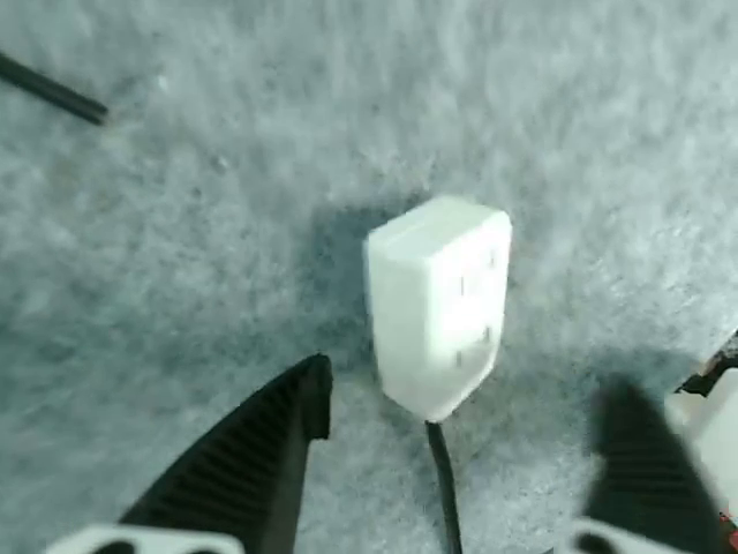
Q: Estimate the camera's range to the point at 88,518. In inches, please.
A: 5.4
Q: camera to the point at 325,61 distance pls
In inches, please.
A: 4.0
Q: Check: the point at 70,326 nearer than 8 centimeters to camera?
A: Nope.
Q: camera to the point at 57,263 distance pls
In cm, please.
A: 10.4
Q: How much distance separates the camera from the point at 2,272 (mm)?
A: 101
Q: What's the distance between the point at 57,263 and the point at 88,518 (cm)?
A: 7.6
